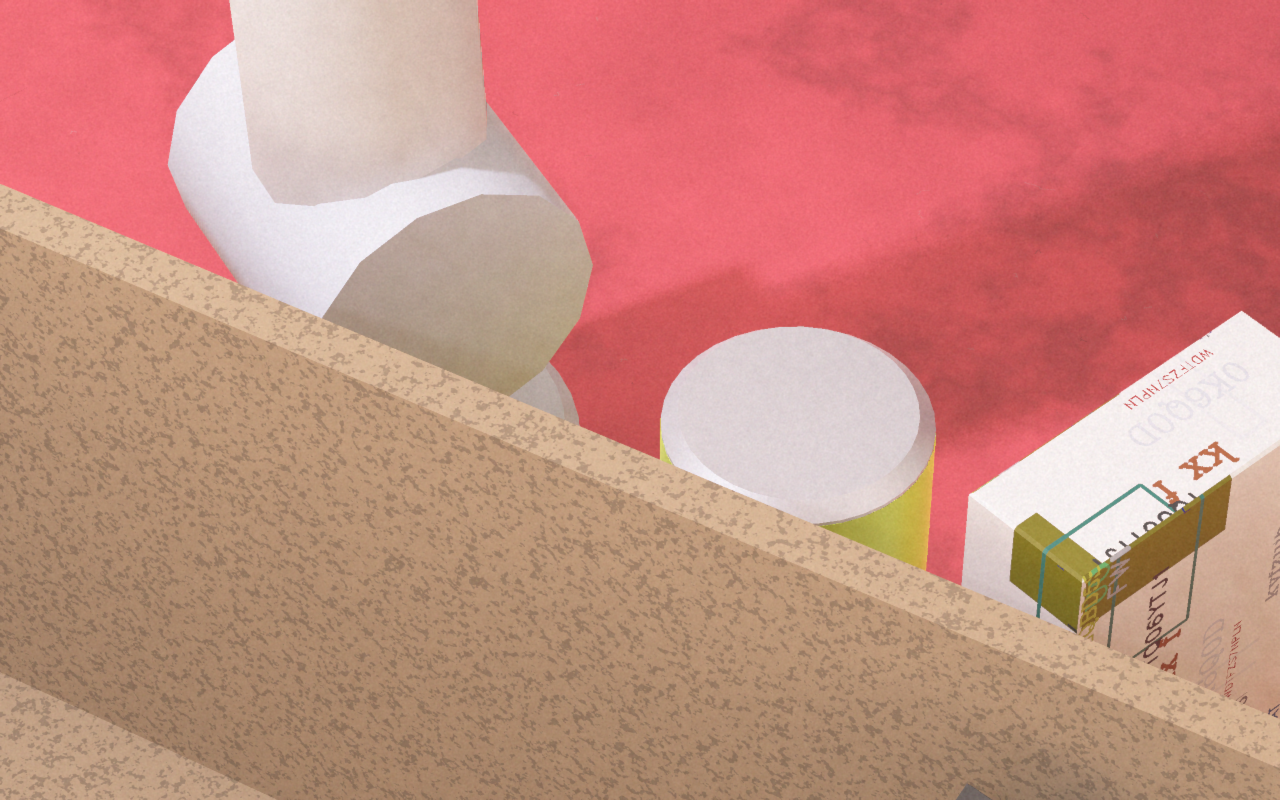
[INFO] the spot at pixel column 737, row 660 depth estimate (cm): 110.4
[INFO] depth reading for the spot at pixel column 237, row 456 (cm): 115.3
[INFO] the spot at pixel column 615, row 438 depth from viewpoint (cm): 133.3
[INFO] measured depth of the spot at pixel column 662, row 557 (cm): 109.4
[INFO] estimated 3D distance, the spot at pixel column 237, row 456 to the spot at pixel column 615, row 438 (cm): 20.1
[INFO] depth reading for the spot at pixel column 70, row 784 (cm): 124.2
